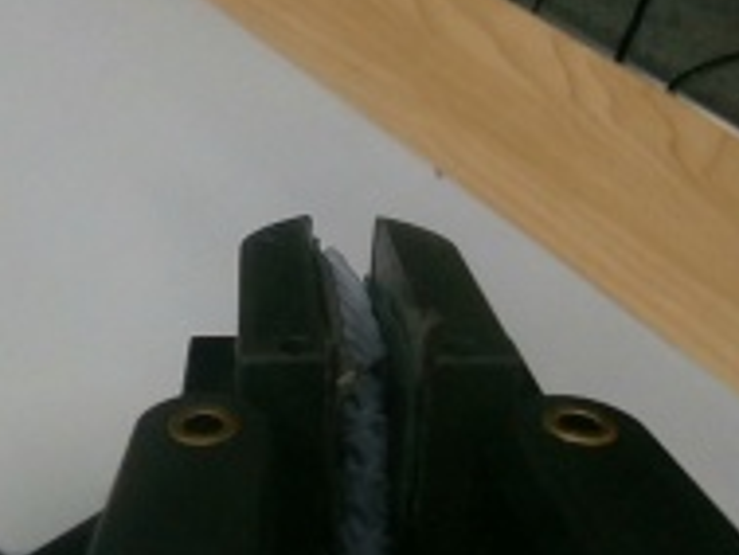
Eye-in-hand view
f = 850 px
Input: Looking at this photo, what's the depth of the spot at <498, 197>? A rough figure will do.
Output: 11 inches
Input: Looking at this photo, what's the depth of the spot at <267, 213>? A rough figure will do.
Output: 9 inches
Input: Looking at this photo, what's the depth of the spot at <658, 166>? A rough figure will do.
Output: 11 inches
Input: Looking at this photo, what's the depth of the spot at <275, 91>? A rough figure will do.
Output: 11 inches
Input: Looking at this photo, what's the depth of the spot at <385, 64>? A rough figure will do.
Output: 12 inches
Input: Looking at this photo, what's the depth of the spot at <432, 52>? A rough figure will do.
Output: 12 inches
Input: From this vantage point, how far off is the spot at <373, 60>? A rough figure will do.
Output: 12 inches
